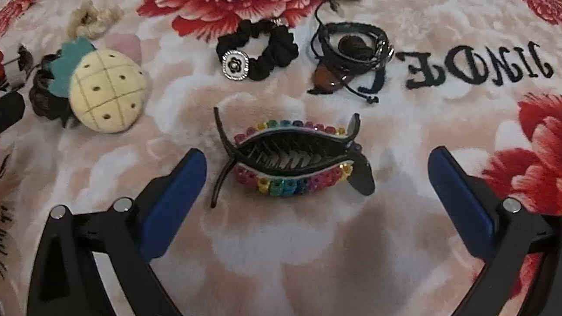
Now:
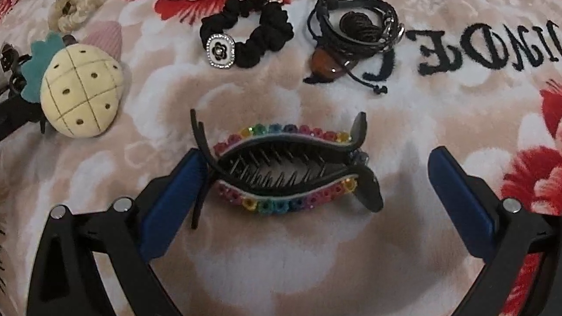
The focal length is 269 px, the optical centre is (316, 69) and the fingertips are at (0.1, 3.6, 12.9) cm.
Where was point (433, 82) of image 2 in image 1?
[419, 94]
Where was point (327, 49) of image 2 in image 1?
[328, 66]
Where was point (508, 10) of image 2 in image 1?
[491, 33]
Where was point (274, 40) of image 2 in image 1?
[282, 57]
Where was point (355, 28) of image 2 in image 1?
[352, 48]
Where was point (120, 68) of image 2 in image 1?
[144, 74]
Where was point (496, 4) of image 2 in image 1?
[480, 28]
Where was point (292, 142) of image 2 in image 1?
[300, 134]
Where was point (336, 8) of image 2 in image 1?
[335, 32]
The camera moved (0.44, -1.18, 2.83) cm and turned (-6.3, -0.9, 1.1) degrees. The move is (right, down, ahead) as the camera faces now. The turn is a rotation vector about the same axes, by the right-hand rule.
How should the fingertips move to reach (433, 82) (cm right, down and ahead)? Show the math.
In image 1: (419, 94)
Lens distortion: too large to triangulate
Estimated depth ≈ 16.3 cm
Right of the camera ≈ 7.6 cm
Down from the camera ≈ 0.8 cm
From the fingertips = (right, down, depth) − fingertips = (7.6, 0.8, 16.3) − (0.1, 3.6, 12.9) = (7.5, -2.8, 3.4) cm
Between the fingers? no
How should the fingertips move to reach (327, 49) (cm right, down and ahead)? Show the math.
In image 1: (328, 66)
Lens distortion: small
Corrected for the turn = (328, 66) rotated by (6.3, 0.9, -1.1) degrees = (332, 36)
Parallax in y = 36 − 49 = -13 px
Pixels from centre = 36 − 69 = -33 px
Depth = (focal length × move down − pixels from centre × move ahead) ÷ parallax = (269 × (-1.18) − (-33) × 2.83) ÷ (-13) = (-317.42 − (-93.39)) ÷ (-13) = -224.03 ÷ (-13) = 17.2 cm
Right of the camera = (x − centre x) × depth ÷ focal length = (327 − 316) × 17.2 ÷ 269 = 0.7 cm
Down from the camera = (y − centre y) × depth ÷ focal length = (49 − 69) × 17.2 ÷ 269 = -1.3 cm
From the fingertips = (right, down, depth) − fingertips = (0.7, -1.3, 17.2) − (0.1, 3.6, 12.9) = (0.6, -4.9, 4.3) cm
Between the fingers? no
